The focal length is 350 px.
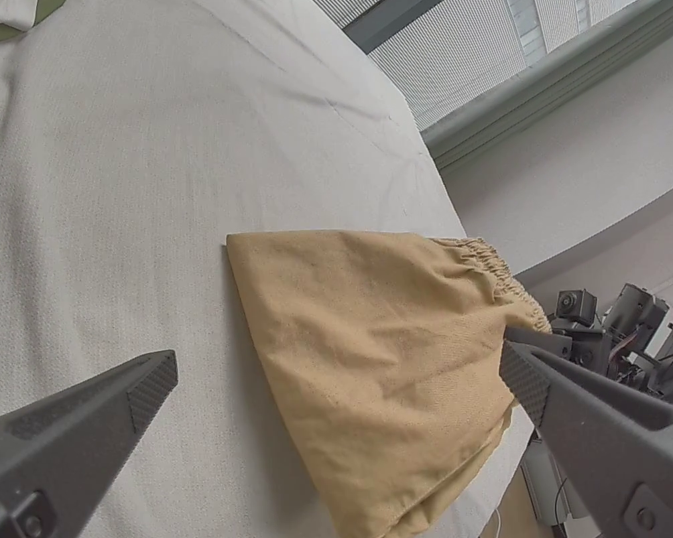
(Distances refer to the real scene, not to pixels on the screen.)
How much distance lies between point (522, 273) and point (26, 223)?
209.9 centimetres

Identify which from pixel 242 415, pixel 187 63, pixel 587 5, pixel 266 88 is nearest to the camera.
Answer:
pixel 242 415

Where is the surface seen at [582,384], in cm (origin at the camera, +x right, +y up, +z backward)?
(5.7, -3.0, -7.3)

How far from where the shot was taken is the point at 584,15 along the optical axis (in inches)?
47.83

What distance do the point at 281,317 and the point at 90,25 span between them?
1.008 ft

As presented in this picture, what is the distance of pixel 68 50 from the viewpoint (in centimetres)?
19.8

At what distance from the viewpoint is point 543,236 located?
1.777 m

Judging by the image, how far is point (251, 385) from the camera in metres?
0.268

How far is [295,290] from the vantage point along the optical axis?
276mm

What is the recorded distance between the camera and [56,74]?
7.40 inches

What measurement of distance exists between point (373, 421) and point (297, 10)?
933mm

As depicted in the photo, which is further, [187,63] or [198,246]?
[187,63]

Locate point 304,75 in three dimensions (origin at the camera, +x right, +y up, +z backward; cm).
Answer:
(-5.9, 35.3, -57.1)

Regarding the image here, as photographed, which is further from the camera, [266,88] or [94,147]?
[266,88]

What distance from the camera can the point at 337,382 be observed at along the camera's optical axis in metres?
0.231

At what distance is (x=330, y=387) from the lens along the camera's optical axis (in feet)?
0.745

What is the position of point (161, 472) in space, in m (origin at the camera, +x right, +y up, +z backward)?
(-0.101, -0.126, -0.188)

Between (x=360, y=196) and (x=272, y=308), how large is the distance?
343mm

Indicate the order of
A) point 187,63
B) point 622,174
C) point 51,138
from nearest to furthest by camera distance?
point 51,138, point 187,63, point 622,174

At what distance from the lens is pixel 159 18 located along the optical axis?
0.972ft

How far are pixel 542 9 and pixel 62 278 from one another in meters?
1.914

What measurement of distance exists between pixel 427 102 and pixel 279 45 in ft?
4.305

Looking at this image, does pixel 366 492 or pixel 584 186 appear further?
pixel 584 186
